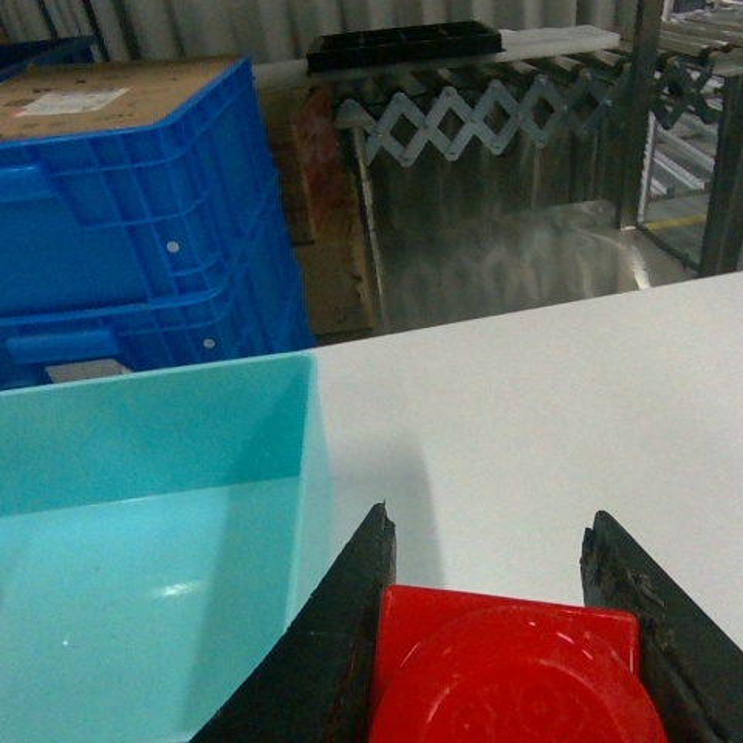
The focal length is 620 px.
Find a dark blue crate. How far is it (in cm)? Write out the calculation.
Location: (68, 223)
Edge pixels: (70, 134), (120, 305)
Apparent size = √((120 − 70)² + (305 − 134)²) = 178 px
Physical size ≈ 15.9 cm
Depth = focal length × physical size / apparent size = 620 × 15.9 / 178 = 55.4 cm
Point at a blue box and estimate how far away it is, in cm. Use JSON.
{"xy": [130, 527], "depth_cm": 42.2}
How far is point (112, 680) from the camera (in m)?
0.34
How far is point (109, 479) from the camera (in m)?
0.43
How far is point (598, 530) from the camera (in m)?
0.10
